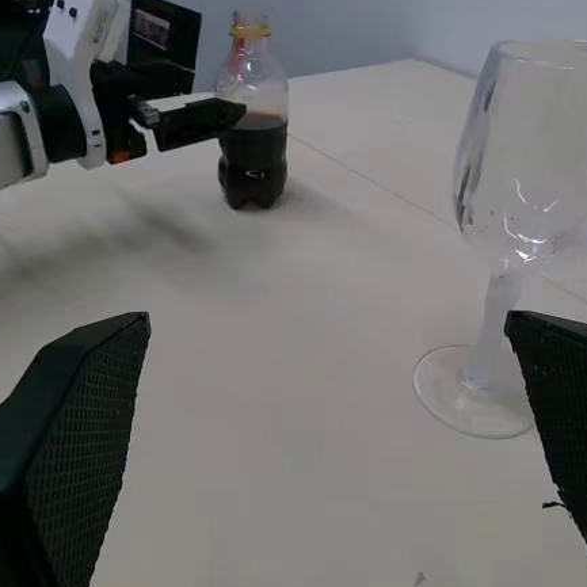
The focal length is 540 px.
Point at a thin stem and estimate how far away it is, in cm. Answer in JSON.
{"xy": [506, 285], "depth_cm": 24.2}
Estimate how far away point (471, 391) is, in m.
0.286
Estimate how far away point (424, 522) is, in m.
0.223
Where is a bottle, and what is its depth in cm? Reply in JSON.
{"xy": [252, 166], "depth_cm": 42.6}
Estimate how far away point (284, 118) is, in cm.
42.3
